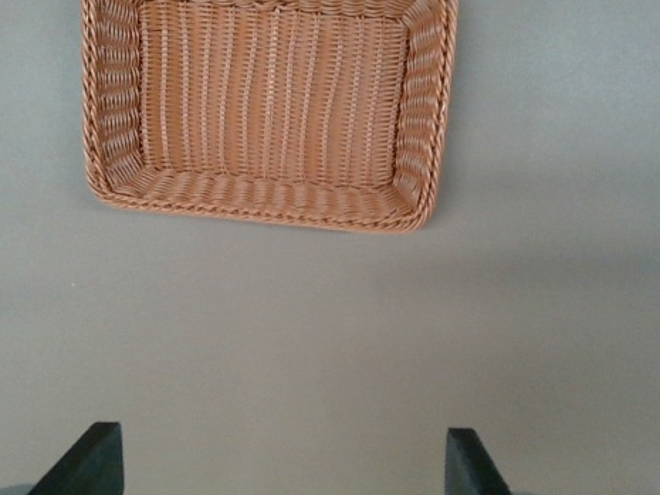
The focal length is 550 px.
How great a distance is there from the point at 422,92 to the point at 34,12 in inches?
15.93

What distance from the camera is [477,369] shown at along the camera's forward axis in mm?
646

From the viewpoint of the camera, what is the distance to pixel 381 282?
0.622 m

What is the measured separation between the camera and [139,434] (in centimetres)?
66.1

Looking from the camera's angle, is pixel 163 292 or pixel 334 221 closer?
pixel 334 221

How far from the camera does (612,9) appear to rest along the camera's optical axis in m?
0.561

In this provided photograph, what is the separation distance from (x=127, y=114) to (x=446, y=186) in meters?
0.344

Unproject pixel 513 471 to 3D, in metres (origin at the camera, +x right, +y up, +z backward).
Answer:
(0.225, -0.276, -0.675)

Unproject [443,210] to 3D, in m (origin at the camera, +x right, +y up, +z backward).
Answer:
(0.124, 0.040, -0.605)

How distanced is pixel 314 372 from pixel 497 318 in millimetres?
220

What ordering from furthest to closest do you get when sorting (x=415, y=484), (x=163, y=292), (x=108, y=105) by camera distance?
(x=415, y=484) → (x=163, y=292) → (x=108, y=105)

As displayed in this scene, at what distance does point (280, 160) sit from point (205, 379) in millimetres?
272

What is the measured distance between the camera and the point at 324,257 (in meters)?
0.615

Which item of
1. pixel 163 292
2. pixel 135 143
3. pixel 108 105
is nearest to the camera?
pixel 108 105

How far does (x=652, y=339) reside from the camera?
2.098 feet

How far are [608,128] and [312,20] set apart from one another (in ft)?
1.086

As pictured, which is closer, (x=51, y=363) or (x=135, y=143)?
(x=135, y=143)

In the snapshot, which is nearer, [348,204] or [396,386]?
[348,204]

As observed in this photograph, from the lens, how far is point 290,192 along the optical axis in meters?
0.580

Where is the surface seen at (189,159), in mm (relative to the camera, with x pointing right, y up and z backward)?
(-151, 94, -587)

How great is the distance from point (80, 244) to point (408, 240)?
0.366 m

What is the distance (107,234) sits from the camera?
0.607 m

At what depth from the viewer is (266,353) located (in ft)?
2.098
